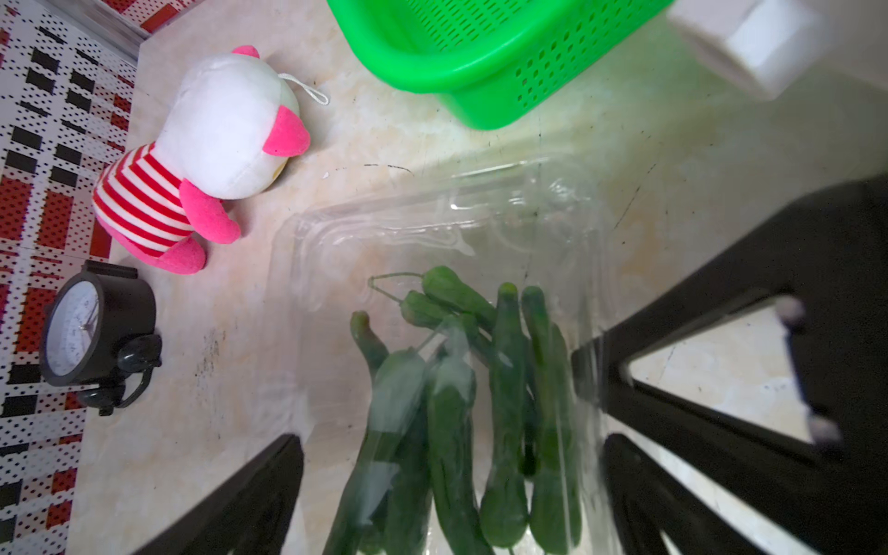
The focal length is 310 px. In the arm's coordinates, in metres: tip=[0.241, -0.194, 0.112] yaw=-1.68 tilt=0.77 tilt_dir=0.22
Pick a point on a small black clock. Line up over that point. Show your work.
Small black clock: pixel (100, 342)
Where the gripper would land: (502, 404)
Error right in the image ≈ -0.366 m
Error up in the image ≈ 0.043 m
Image right, in the arm's axes = (cos(yaw), sin(yaw)) = (cos(-1.68), sin(-1.68)) = (-0.109, -0.994)
Image up, in the arm's axes = (-sin(yaw), cos(yaw)) = (0.994, -0.109)
Move = error right × image right + error up × image up = -0.366 × (-0.109, -0.994) + 0.043 × (0.994, -0.109) = (0.083, 0.359) m
New position = tip + move = (0.241, -0.194) + (0.083, 0.359) = (0.324, 0.165) m
Distance to move = √(0.083² + 0.359²) = 0.368 m
Lined up to begin with (within 0.02 m)? 0.368 ≥ 0.02, so no
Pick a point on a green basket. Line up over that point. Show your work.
Green basket: pixel (491, 54)
Where the gripper would land: (502, 404)
Error right in the image ≈ 0.018 m (measured in the arm's xy plane; from this camera angle, the point appears left of the landing spot)
Error up in the image ≈ 0.142 m
Image right, in the arm's axes = (cos(yaw), sin(yaw)) = (cos(-1.68), sin(-1.68)) = (-0.109, -0.994)
Image up, in the arm's axes = (-sin(yaw), cos(yaw)) = (0.994, -0.109)
Move = error right × image right + error up × image up = 0.018 × (-0.109, -0.994) + 0.142 × (0.994, -0.109) = (0.139, -0.033) m
New position = tip + move = (0.241, -0.194) + (0.139, -0.033) = (0.380, -0.227) m
Distance to move = √(0.139² + (-0.033)²) = 0.143 m
Lined up to begin with (within 0.02 m)? 0.143 ≥ 0.02, so no
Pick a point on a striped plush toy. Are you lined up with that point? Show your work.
Striped plush toy: pixel (232, 133)
Where the gripper would land: (502, 404)
Error right in the image ≈ -0.183 m
Error up in the image ≈ 0.181 m
Image right, in the arm's axes = (cos(yaw), sin(yaw)) = (cos(-1.68), sin(-1.68)) = (-0.109, -0.994)
Image up, in the arm's axes = (-sin(yaw), cos(yaw)) = (0.994, -0.109)
Move = error right × image right + error up × image up = -0.183 × (-0.109, -0.994) + 0.181 × (0.994, -0.109) = (0.200, 0.162) m
New position = tip + move = (0.241, -0.194) + (0.200, 0.162) = (0.441, -0.032) m
Distance to move = √(0.200² + 0.162²) = 0.257 m
Lined up (within 0.02 m)? 0.257 ≥ 0.02, so no
